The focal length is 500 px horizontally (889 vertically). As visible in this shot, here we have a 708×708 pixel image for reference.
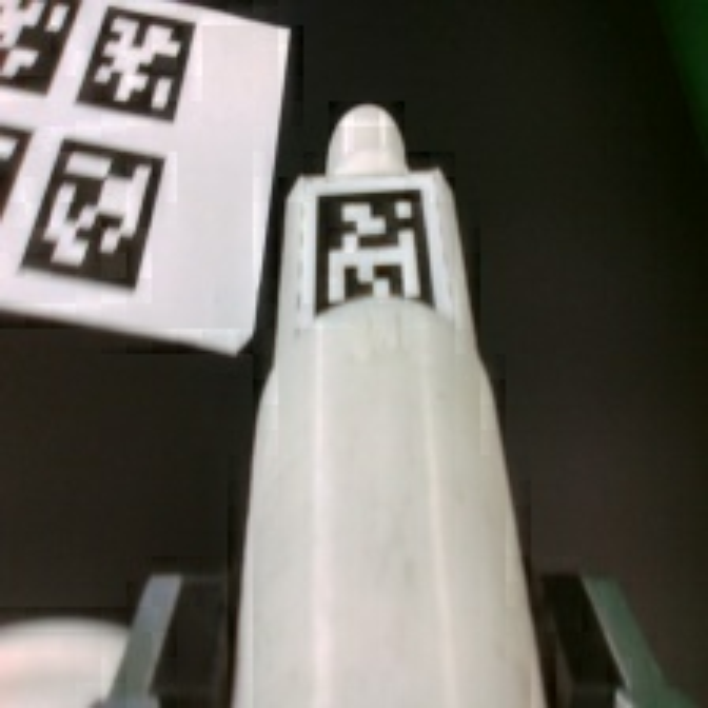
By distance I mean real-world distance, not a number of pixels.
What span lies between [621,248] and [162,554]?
217 millimetres

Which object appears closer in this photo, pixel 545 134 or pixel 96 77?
pixel 96 77

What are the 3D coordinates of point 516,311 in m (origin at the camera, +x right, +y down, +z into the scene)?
(0.070, -0.009, 0.222)

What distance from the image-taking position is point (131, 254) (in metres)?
0.208

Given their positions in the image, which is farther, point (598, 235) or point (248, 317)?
point (598, 235)

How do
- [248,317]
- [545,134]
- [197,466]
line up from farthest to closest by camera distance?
[545,134] → [248,317] → [197,466]

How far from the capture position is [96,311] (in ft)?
0.646

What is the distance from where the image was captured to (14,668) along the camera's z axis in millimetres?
146

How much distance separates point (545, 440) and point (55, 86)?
0.237 metres

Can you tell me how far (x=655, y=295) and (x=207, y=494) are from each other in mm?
206

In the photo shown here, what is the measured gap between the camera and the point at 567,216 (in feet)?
0.808

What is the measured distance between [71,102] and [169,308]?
0.085 metres

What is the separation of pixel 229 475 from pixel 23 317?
8.9 centimetres

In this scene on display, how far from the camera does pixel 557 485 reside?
195 millimetres

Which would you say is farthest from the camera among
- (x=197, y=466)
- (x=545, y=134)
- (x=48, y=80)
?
(x=545, y=134)

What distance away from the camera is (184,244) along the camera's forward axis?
21.3cm

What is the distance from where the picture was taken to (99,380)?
18.8 centimetres

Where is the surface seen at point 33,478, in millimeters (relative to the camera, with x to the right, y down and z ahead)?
(-112, 25, 172)

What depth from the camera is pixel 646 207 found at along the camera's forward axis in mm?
254

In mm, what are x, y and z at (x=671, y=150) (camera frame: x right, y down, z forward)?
(170, -61, 272)

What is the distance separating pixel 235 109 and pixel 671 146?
0.763 ft

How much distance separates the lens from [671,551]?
0.190 m
